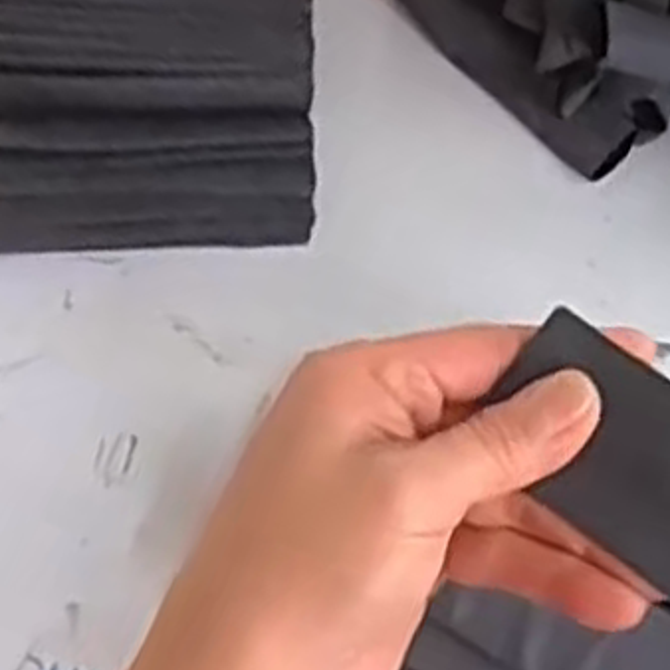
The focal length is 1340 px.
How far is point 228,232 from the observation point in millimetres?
605

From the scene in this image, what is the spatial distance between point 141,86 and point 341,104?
0.09m

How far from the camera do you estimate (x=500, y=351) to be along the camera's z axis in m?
0.35

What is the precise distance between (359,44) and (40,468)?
0.25m

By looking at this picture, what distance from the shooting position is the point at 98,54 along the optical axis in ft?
2.03

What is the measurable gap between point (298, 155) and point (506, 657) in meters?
0.25

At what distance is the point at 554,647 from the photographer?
1.539 feet

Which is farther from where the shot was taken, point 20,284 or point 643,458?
point 20,284

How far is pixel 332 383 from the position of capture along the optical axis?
33.3 centimetres

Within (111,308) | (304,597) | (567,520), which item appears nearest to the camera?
(304,597)

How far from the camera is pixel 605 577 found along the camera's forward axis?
0.33 metres

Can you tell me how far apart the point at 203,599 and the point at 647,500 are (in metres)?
0.11

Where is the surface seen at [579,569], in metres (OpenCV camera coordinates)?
(0.061, 0.059, 0.331)

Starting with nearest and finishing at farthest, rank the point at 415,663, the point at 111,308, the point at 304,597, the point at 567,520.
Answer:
the point at 304,597
the point at 567,520
the point at 415,663
the point at 111,308

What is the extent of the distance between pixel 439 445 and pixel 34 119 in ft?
1.15

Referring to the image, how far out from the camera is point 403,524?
0.31 metres

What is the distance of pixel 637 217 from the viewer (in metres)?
0.61

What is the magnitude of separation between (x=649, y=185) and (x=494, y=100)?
8.5 cm

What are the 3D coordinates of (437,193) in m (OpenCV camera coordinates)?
(0.047, -0.065, 0.611)

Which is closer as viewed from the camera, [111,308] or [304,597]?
[304,597]

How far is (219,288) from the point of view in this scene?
596 millimetres

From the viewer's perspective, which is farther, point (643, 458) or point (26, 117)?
point (26, 117)

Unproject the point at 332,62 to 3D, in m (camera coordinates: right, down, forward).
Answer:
(-0.001, -0.130, 0.634)
